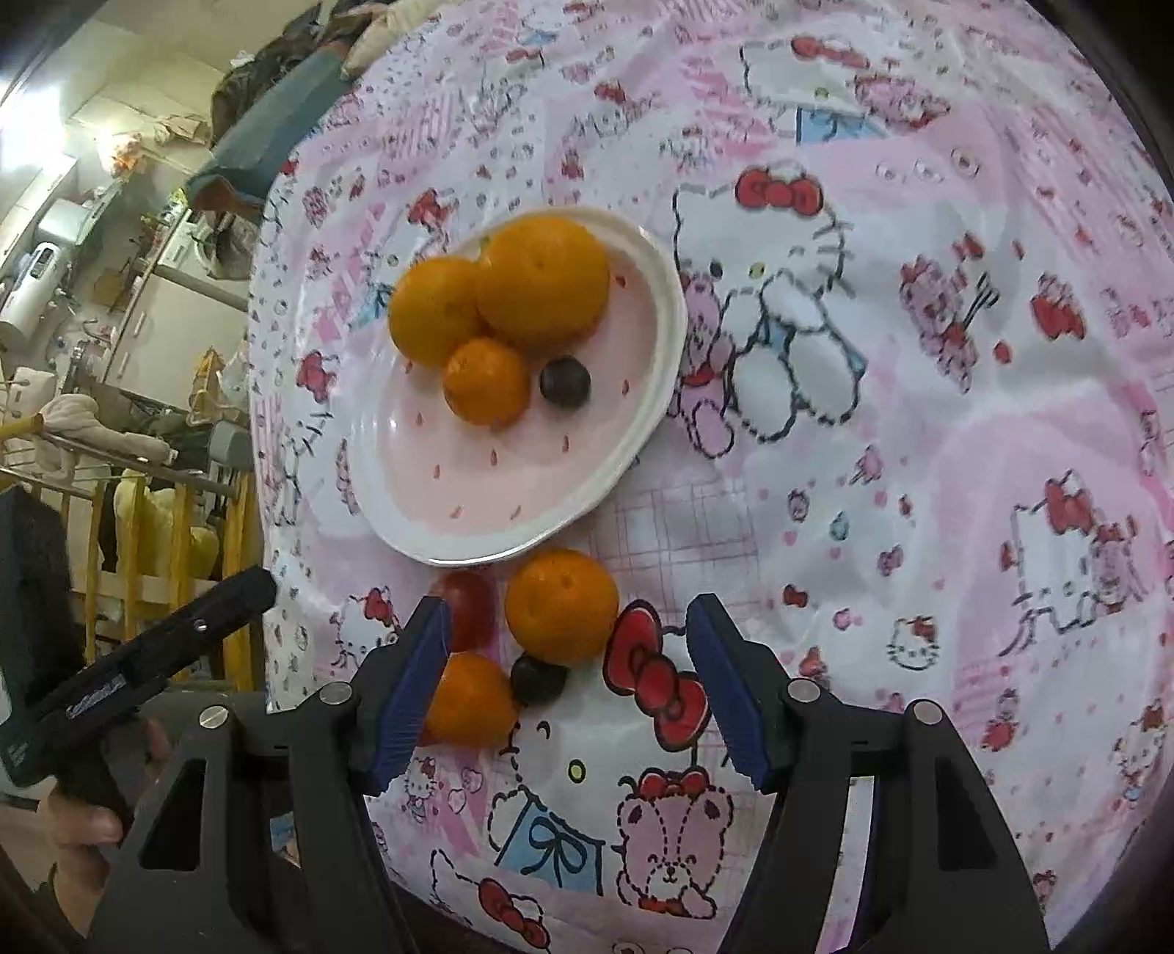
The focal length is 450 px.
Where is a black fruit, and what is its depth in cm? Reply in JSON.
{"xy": [564, 382], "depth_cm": 19.7}
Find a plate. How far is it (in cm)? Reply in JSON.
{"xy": [450, 492], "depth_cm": 22.6}
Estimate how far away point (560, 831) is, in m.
0.144
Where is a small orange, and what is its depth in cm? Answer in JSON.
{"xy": [560, 601], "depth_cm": 15.7}
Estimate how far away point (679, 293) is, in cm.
16.3
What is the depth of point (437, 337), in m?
0.213
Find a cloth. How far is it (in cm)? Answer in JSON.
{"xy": [907, 455], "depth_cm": 12.1}
